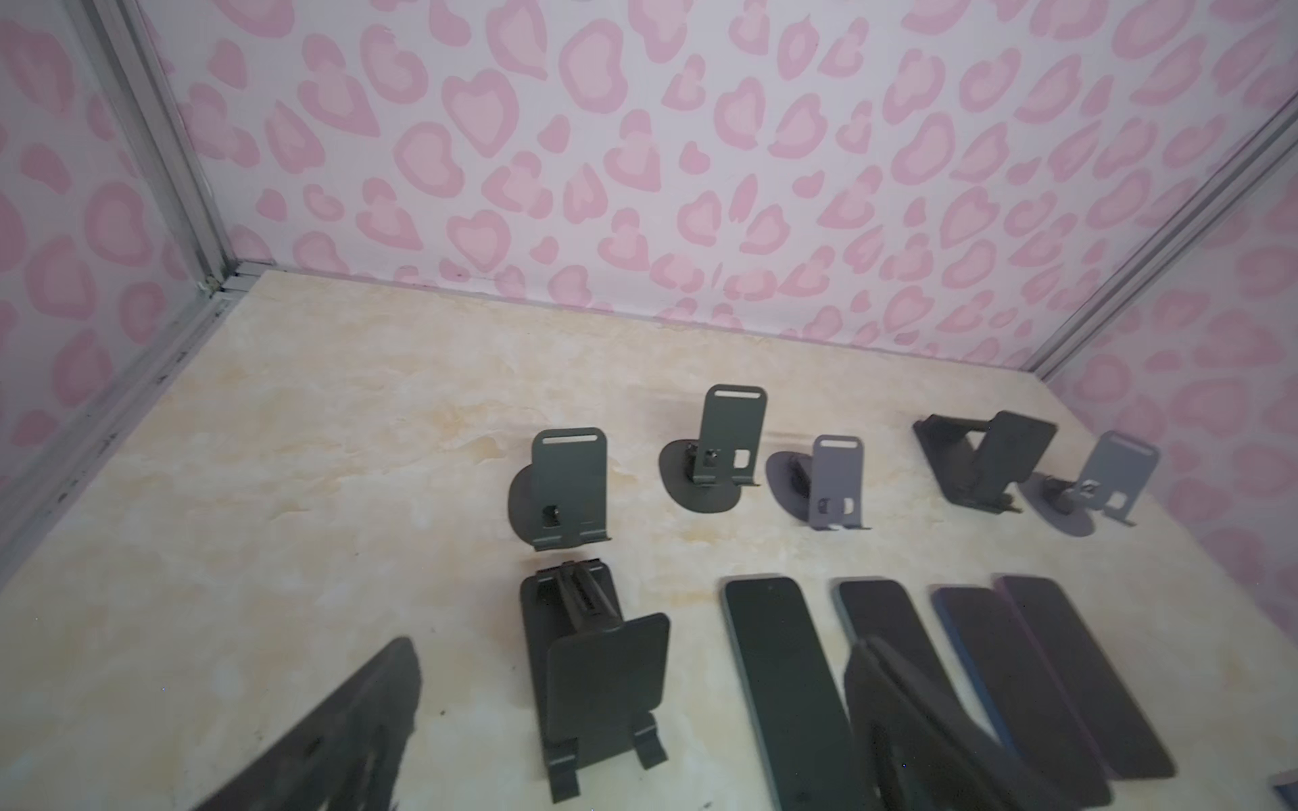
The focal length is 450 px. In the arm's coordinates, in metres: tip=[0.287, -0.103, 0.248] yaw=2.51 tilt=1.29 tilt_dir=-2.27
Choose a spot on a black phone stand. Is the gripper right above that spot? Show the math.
Black phone stand: at (710, 465)
Where the gripper would land: below the picture
Offset right in the picture ~ 0.116 m
Offset up in the picture ~ 0.220 m
Picture right, in the arm's axes = (cos(yaw), sin(yaw)) = (cos(2.51), sin(2.51)) = (-0.807, 0.590)
Picture up, in the arm's axes = (-sin(yaw), cos(yaw)) = (-0.590, -0.807)
Move = offset right * picture right + offset up * picture up = 0.116 * (-0.807, 0.590) + 0.220 * (-0.590, -0.807) = (-0.223, -0.109) m
Goal = tip + move = (0.287, -0.103) + (-0.223, -0.109) = (0.064, -0.212) m
Length of the move = sqrt((-0.223)**2 + (-0.109)**2) = 0.248 m
Lined up (within 0.02 m)? 0.248 >= 0.02, so no
